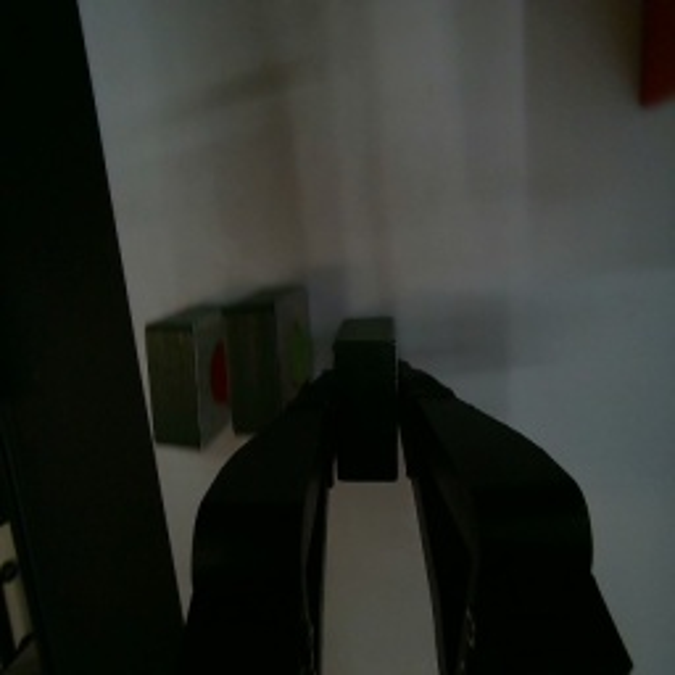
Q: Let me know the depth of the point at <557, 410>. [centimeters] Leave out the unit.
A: 17.9
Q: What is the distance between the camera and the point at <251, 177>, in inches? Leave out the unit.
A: 7.5
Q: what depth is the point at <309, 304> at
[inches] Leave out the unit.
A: 7.6
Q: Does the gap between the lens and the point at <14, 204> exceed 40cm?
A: No.
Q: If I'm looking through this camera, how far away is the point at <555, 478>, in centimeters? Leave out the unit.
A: 7.6
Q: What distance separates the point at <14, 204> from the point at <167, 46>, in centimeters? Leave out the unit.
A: 11.1
